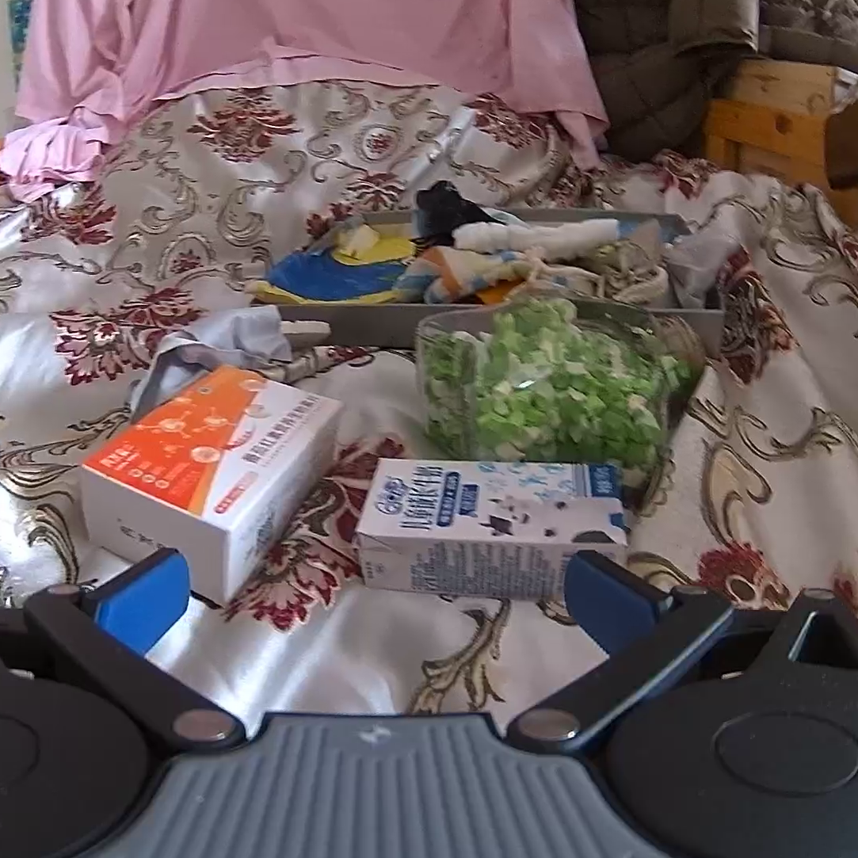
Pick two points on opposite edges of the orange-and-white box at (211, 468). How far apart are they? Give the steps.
Actual span ≈ 8.7 cm
Edge pixels: (135, 420), (290, 519)
Span in the image = √((290 − 135)² + (519 − 420)²) = 184 px
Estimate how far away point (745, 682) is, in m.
0.06
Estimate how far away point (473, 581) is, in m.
0.23
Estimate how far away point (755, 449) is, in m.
0.28
